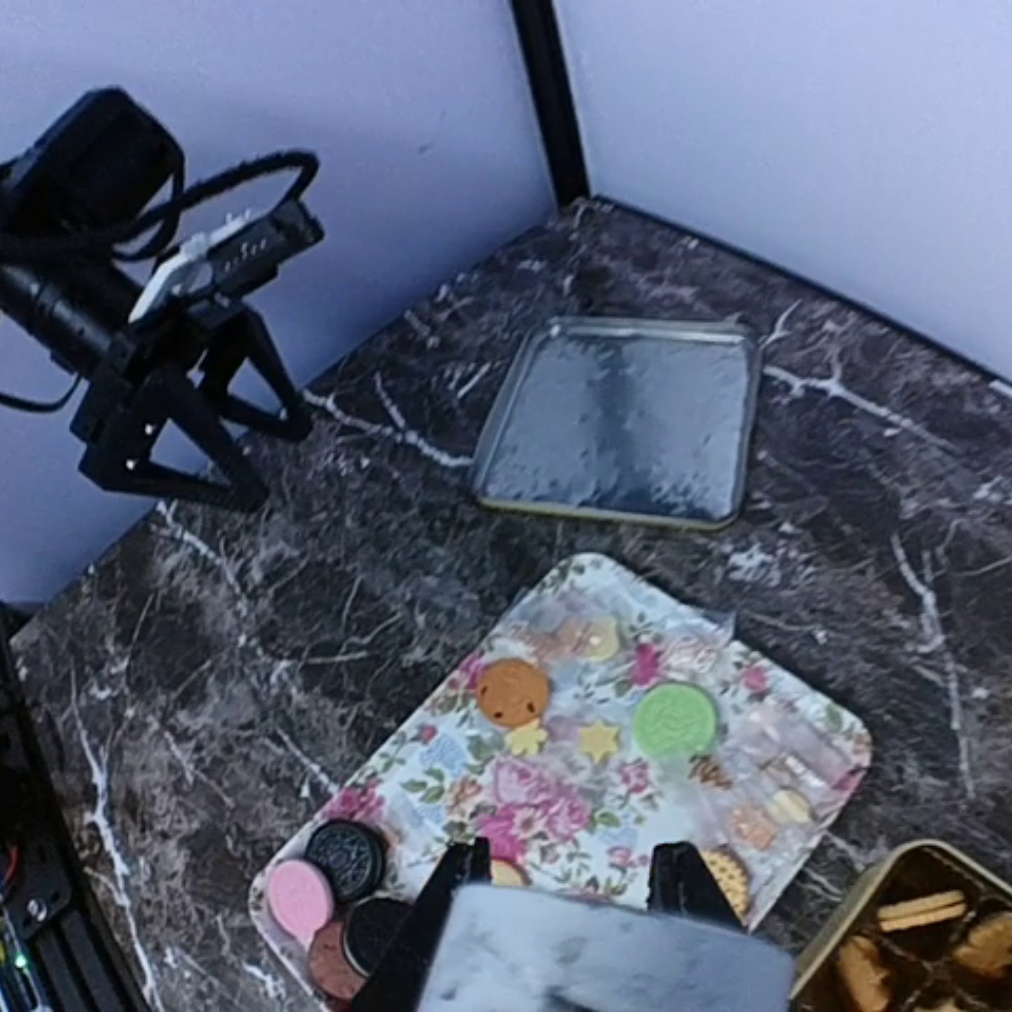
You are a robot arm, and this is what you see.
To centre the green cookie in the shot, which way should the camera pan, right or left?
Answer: right
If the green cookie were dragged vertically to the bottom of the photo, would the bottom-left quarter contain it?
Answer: no
